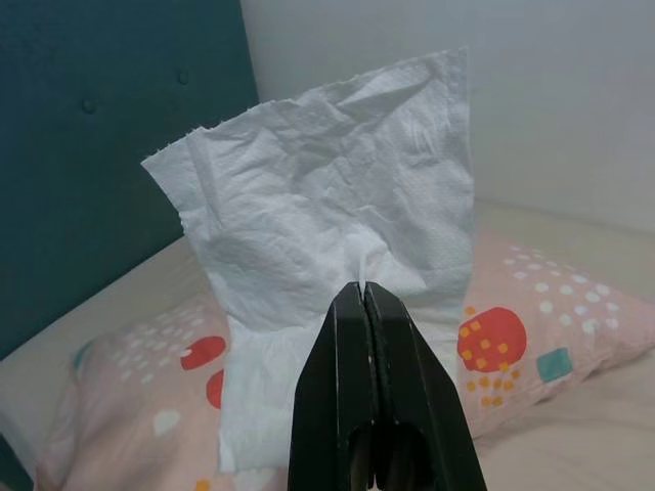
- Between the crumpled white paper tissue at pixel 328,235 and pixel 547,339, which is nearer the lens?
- The crumpled white paper tissue at pixel 328,235
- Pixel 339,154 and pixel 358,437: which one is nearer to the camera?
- Pixel 358,437
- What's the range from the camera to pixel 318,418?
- 6.8cm
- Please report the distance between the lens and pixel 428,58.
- 10.7cm
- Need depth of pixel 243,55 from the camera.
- 101.2cm
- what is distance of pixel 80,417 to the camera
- 45.4cm
